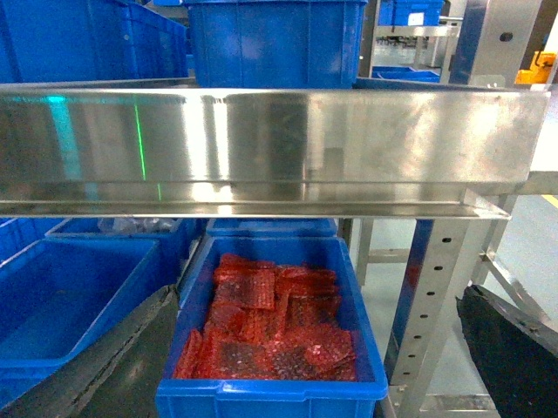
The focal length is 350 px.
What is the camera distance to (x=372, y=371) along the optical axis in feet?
1.646

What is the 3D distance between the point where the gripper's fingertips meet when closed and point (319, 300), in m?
0.737

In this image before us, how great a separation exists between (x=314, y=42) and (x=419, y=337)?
22.46 inches

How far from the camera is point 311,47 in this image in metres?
0.676

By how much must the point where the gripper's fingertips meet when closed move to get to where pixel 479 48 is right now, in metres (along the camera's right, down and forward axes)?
(0.184, -0.191, 0.244)

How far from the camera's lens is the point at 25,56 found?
1.465ft

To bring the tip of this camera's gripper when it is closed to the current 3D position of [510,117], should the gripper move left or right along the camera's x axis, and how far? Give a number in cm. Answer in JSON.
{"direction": "right", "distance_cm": 15.1}

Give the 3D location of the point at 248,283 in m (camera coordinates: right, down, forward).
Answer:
(-0.083, 0.157, 0.822)

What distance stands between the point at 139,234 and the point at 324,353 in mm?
581

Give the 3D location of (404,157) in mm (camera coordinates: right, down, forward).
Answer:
(88, -44, 257)

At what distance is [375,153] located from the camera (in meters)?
0.256

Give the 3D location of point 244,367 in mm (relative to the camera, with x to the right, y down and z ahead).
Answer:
(-68, 257, 597)

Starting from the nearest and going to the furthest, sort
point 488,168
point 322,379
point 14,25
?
point 488,168
point 14,25
point 322,379

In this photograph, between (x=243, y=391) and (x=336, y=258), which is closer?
(x=243, y=391)

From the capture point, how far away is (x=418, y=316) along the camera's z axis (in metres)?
0.547

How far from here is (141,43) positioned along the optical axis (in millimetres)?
763

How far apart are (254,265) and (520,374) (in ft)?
2.666

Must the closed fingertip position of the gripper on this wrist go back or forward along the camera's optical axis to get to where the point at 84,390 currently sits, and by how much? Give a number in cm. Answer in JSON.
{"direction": "back", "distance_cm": 3.9}

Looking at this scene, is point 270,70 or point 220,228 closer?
point 270,70

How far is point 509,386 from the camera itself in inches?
3.27

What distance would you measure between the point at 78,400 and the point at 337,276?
32.53 inches

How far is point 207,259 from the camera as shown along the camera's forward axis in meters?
0.822

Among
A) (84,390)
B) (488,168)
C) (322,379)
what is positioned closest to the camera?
(84,390)

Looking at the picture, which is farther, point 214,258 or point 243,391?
point 214,258

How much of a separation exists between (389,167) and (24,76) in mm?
471

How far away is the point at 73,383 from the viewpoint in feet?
0.209

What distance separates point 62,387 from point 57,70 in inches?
22.67
